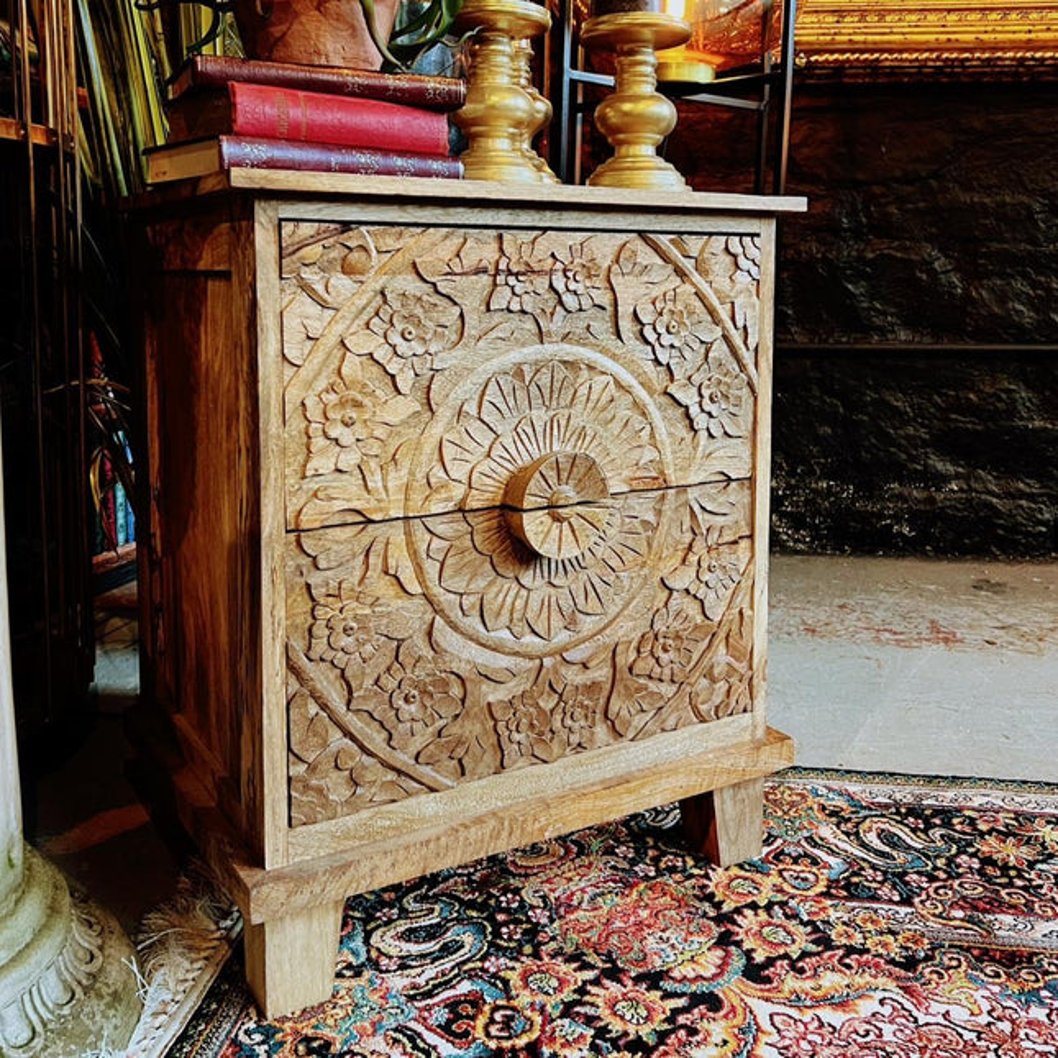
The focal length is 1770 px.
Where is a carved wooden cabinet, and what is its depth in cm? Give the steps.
Pixel: (446, 525)
Opposite edges: (328, 991), (519, 191)
Size in the image = √((519 - 328)² + (991 - 191)²) = 822 px
Actual size ≈ 57.3 cm
Depth = focal length · actual size / size in the image = 1770 · 57.3 / 822 = 123.4 cm
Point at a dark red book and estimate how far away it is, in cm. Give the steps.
Pixel: (286, 159)
Opposite edges: (145, 153), (460, 163)
Size in the image = √((460 - 145)² + (163 - 153)²) = 315 px
Actual size ≈ 20.6 cm
Depth = focal length · actual size / size in the image = 1770 · 20.6 / 315 = 115.8 cm
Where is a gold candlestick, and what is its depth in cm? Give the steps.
Pixel: (635, 99)
Opposite edges: (633, 12), (638, 187)
Size in the image = √((638 - 633)² + (187 - 12)²) = 175 px
Actual size ≈ 13.3 cm
Depth = focal length · actual size / size in the image = 1770 · 13.3 / 175 = 134.5 cm
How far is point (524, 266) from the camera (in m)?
1.219
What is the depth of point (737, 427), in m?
1.344
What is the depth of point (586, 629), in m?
1.295
